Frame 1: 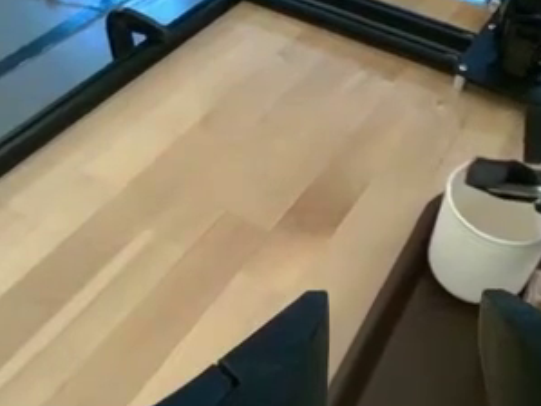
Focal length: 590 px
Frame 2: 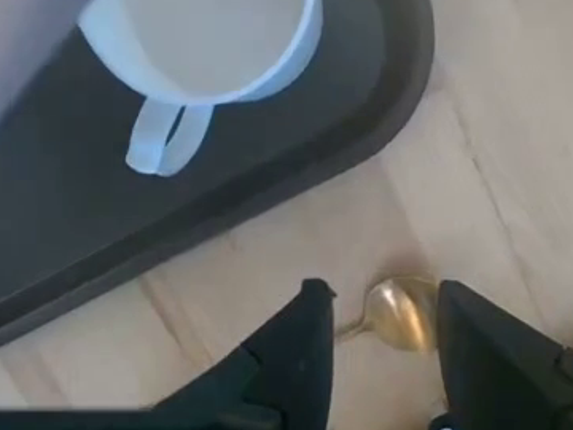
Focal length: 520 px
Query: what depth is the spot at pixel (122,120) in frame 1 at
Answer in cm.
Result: 61.6 centimeters
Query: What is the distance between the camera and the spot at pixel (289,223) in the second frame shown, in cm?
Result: 29.3 centimeters
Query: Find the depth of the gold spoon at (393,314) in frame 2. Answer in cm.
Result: 29.0 centimeters
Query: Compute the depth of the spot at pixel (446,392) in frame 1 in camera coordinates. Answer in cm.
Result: 40.6 centimeters
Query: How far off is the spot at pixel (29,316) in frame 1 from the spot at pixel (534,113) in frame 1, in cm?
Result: 38.3 centimeters
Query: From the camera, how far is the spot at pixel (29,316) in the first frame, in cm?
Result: 46.1 centimeters
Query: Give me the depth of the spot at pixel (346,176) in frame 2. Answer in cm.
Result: 28.4 centimeters
